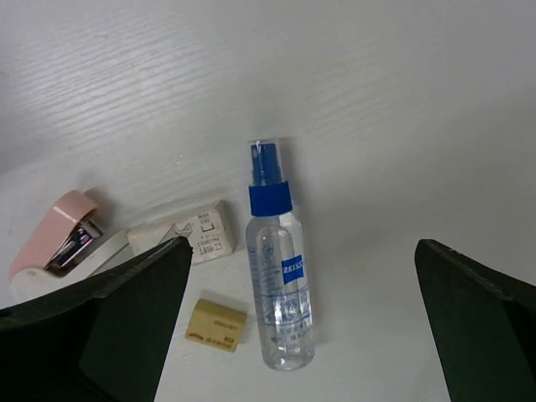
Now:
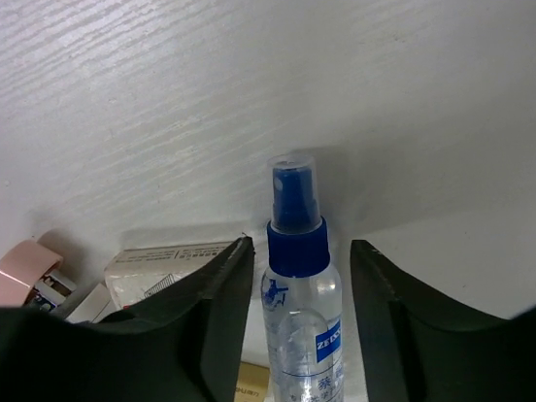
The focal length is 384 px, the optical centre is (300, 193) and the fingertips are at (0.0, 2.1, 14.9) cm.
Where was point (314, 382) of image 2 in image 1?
[283, 302]
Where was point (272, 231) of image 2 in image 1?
[252, 186]
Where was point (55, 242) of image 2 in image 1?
[96, 196]
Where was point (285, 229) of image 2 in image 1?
[261, 183]
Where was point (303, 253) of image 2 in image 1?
[273, 199]
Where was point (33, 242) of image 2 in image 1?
[80, 193]
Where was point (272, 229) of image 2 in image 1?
[251, 186]
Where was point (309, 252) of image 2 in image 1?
[277, 198]
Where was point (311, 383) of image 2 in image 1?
[281, 302]
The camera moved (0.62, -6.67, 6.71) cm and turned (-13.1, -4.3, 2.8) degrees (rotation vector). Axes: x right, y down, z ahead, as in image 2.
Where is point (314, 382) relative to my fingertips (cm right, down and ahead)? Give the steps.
Same point in image 1: (283, 302)
Lens distortion: small
Without the rotation = (283, 302) rotated by (13.1, 4.3, -2.8) degrees = (315, 211)
Parallax in y = 211 - 382 = -171 px
Pixels from centre = 211 - 193 = 18 px
Depth = (focal length * move down - pixels from centre * move ahead) / parallax = (384 * (-6.67) - 18 * 6.71) / (-171) = (-2561.28 - 120.78) / (-171) = -2682.06 / (-171) = 15.7 cm
Right of the camera = (x - centre x) * depth / focal length = (314 - 300) * 15.7 / 384 = 0.6 cm
Down from the camera = (y - centre y) * depth / focal length = (382 - 193) * 15.7 / 384 = 7.7 cm
Offset = (right, down, depth) - fingertips = (0.6, 7.7, 15.7) - (0.0, 2.1, 14.9) = (0.6, 5.6, 0.8) cm
Between the fingers? no
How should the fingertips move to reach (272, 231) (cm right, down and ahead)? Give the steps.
Same point in image 1: (252, 186)
Lens distortion: small
Without the rotation = (252, 186) rotated by (13.1, 4.3, -2.8) degrees = (278, 98)
Parallax in y = 98 - 231 = -133 px
Pixels from centre = 98 - 193 = -95 px
Depth = (focal length * move down - pixels from centre * move ahead) / parallax = (384 * (-6.67) - (-95) * 6.71) / (-133) = (-2561.28 - (-637.45)) / (-133) = -1923.83 / (-133) = 14.5 cm
Right of the camera = (x - centre x) * depth / focal length = (272 - 300) * 14.5 / 384 = -1.1 cm
Down from the camera = (y - centre y) * depth / focal length = (231 - 193) * 14.5 / 384 = 1.4 cm
Offset = (right, down, depth) - fingertips = (-1.1, 1.4, 14.5) - (0.0, 2.1, 14.9) = (-1.1, -0.7, -0.4) cm
Between the fingers? yes
